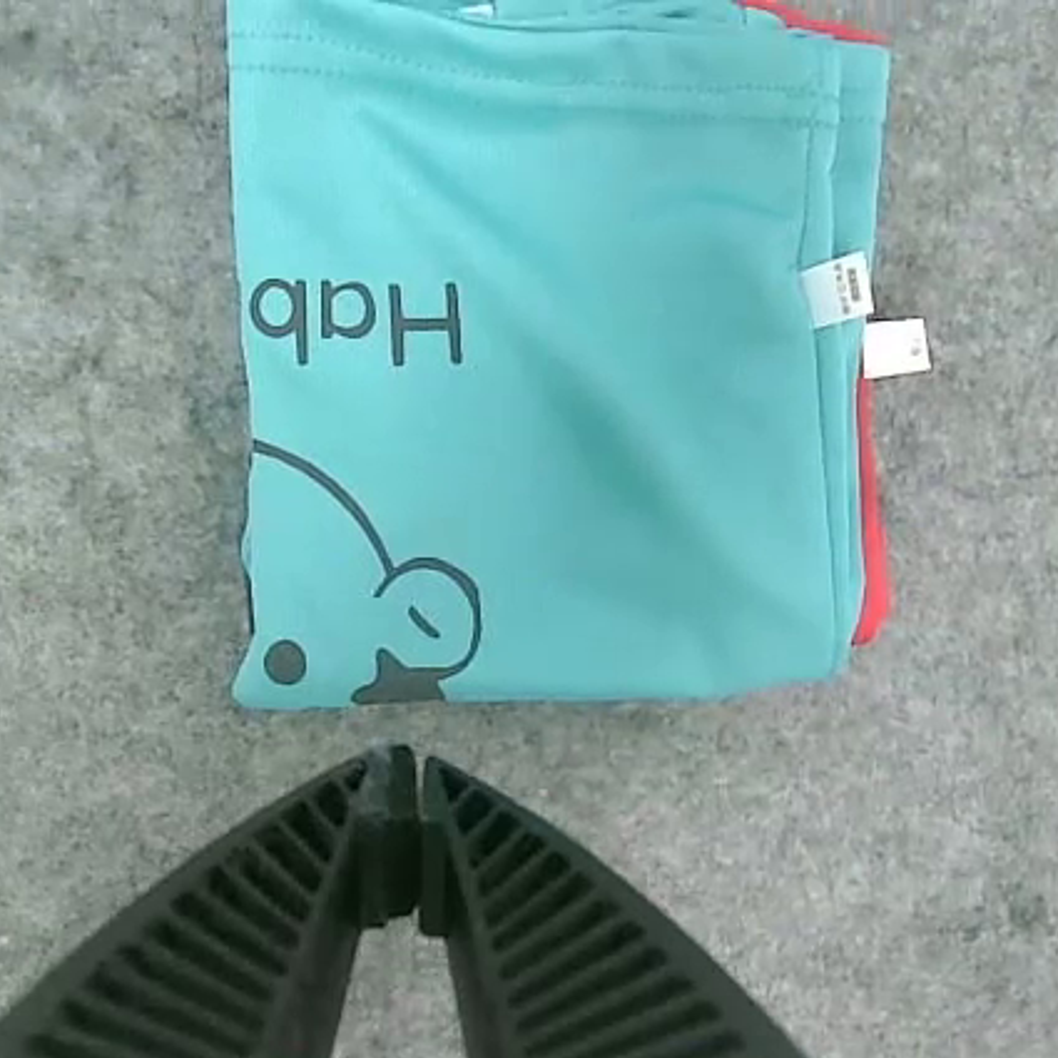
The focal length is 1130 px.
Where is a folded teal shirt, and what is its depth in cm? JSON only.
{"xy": [543, 374], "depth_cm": 25.8}
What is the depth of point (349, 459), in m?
0.256
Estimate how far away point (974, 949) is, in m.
0.322
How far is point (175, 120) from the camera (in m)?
0.276
